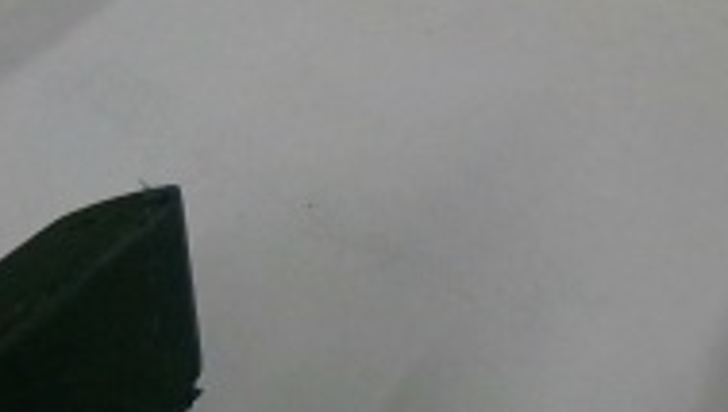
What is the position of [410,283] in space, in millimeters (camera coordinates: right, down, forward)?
(9, 14, 150)

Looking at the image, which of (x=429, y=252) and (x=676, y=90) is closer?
(x=429, y=252)

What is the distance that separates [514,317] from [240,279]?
48mm

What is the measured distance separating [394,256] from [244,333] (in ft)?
0.094

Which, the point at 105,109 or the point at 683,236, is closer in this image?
the point at 683,236

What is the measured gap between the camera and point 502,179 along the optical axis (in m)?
0.163

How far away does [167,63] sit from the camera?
183 millimetres

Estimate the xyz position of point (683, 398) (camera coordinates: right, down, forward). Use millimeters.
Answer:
(54, 33, 135)

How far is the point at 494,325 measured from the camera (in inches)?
5.69

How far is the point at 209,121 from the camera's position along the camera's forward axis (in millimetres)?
173

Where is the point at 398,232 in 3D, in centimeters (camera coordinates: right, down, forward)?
(0.7, 0.5, 15.7)

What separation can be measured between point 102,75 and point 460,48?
74 mm

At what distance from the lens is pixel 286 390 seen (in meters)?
0.140

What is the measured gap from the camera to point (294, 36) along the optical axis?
187 mm

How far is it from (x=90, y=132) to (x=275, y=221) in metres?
0.042

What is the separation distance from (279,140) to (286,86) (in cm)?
1.5

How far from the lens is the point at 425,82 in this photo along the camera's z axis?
0.178 meters

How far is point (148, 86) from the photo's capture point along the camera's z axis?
17.9 centimetres

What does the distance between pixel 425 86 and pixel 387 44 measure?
0.015 metres

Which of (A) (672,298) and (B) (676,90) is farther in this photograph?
(B) (676,90)

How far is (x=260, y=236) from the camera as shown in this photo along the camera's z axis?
0.516 feet
